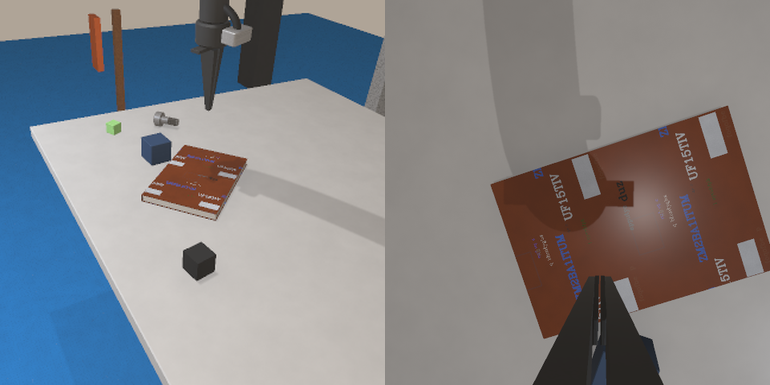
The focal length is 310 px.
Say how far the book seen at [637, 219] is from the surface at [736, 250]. approx. 96 millimetres
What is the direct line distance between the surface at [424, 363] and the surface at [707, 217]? approx. 322 millimetres
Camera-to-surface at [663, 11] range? approx. 282 millimetres
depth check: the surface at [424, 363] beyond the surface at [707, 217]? yes
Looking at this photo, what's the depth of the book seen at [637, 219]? approx. 281 millimetres
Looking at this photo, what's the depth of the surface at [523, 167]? approx. 306 millimetres
